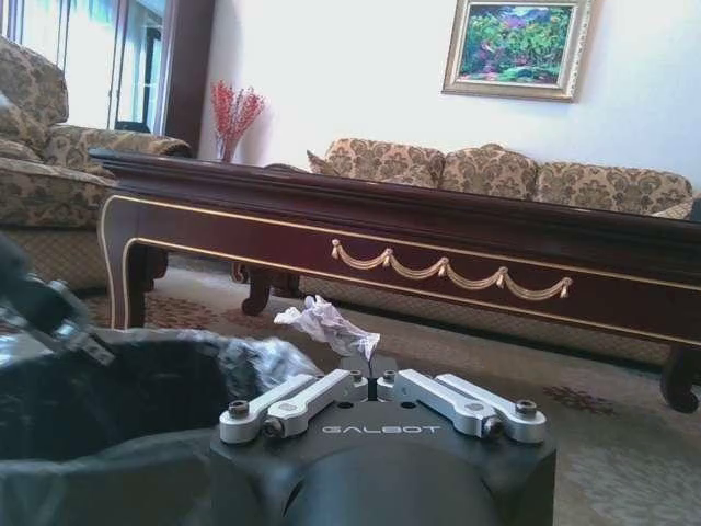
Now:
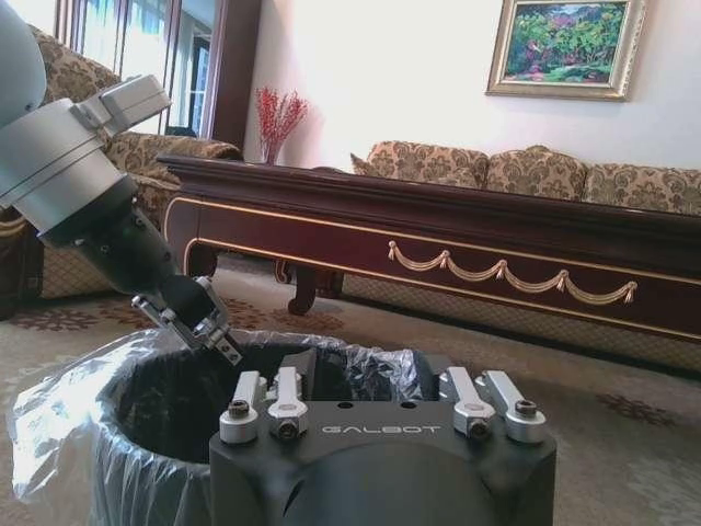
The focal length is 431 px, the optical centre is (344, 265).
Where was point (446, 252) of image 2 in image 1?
[389, 250]
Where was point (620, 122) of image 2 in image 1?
[568, 122]
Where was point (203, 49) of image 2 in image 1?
[157, 41]
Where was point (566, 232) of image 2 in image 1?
[505, 230]
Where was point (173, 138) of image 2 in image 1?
[119, 133]
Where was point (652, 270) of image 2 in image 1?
[585, 265]
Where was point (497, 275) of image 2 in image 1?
[439, 273]
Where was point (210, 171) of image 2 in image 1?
[149, 168]
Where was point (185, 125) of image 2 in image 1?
[139, 120]
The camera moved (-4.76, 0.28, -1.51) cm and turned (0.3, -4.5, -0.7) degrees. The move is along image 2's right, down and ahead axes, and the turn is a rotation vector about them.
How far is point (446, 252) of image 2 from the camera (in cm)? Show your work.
Match in image 1: (389, 250)
Lens distortion: small
Corrected for the turn = (389, 250) rotated by (-0.3, 4.5, 0.7) degrees = (424, 253)
Shift in x = 424 - 446 = -22 px
Pixels from centre = 424 - 344 = 80 px
Depth = (focal length · move right - pixels from centre · move ahead) / shift = (431 · (-4.76) - 80 · (-1.51)) / (-22) = (-2051.56 - (-120.8)) / (-22) = -1930.76 / (-22) = 87.8 cm
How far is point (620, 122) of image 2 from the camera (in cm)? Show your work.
Match in image 1: (568, 122)
Lens distortion: small
Corrected for the turn = (568, 122) rotated by (-0.3, 4.5, 0.7) degrees = (614, 121)
Shift in x = 614 - 620 = -6 px, too small to triangulate
Estimated depth ≈ 252.0 cm
